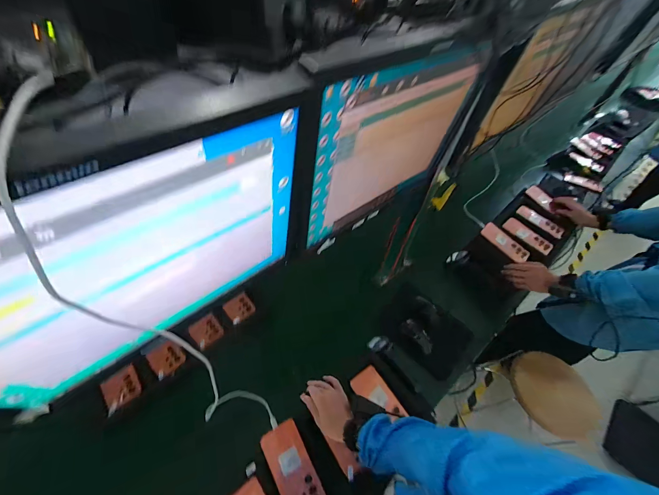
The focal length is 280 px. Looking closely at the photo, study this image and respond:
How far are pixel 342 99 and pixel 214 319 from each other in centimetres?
78.1

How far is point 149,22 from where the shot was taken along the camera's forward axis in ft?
0.955

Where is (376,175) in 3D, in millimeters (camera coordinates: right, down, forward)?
(80, -122, 472)

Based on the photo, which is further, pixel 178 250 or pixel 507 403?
pixel 507 403

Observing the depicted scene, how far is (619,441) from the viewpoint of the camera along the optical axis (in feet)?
4.278

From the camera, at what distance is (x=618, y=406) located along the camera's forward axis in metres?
1.284

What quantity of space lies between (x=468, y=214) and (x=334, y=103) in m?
0.888

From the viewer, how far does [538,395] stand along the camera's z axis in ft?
3.728

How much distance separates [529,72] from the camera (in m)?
0.537

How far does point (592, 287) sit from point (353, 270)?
669 millimetres

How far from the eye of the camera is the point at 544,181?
1586mm

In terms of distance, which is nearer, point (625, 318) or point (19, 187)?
point (19, 187)

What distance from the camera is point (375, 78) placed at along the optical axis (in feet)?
0.944

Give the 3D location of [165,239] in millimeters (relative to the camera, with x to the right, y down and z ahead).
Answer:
(-154, -7, 261)

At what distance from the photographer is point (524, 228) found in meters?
1.050

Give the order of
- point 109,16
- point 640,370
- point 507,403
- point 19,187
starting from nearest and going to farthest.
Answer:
point 19,187, point 109,16, point 640,370, point 507,403

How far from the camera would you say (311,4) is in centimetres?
35.9

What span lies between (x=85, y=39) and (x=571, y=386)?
1.565 meters

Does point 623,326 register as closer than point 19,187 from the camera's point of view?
No

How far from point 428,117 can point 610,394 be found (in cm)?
171.5

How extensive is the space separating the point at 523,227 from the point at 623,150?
1.651 meters

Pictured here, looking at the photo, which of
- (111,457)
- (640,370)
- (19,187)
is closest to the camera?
(19,187)

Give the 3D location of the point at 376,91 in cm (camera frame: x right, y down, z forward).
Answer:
(5.2, -17.1, 30.4)
